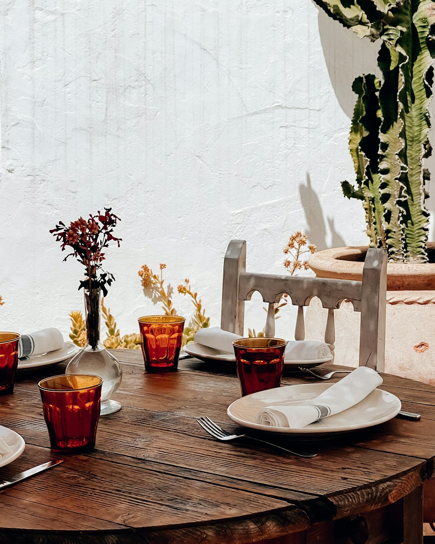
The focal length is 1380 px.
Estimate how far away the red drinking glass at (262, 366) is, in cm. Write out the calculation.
Opposite edges: (254, 337), (253, 393)
Physical size ≈ 9.3 cm
Apparent size = sqrt((254 - 253)^2 + (393 - 337)^2) = 56 px
Distance from the camera = focal length * physical size / apparent size = 1380 * 9.3 / 56 = 229.2 cm
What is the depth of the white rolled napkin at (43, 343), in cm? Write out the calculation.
Opposite edges: (18, 349), (63, 338)
Physical size ≈ 8.7 cm
Apparent size = sqrt((63 - 18)^2 + (349 - 338)^2) = 46 px
Distance from the camera = focal length * physical size / apparent size = 1380 * 8.7 / 46 = 261.0 cm
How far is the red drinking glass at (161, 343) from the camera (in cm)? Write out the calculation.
Opposite edges: (161, 315), (161, 371)
Physical size ≈ 10.4 cm
Apparent size = 371 - 315 = 56 px
Distance from the camera = focal length * physical size / apparent size = 1380 * 10.4 / 56 = 256.3 cm
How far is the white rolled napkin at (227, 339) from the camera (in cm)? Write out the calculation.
Opposite edges: (193, 336), (332, 355)
Physical size ≈ 26.0 cm
Apparent size = sqrt((332 - 193)^2 + (355 - 336)^2) = 140 px
Distance from the camera = focal length * physical size / apparent size = 1380 * 26.0 / 140 = 256.3 cm
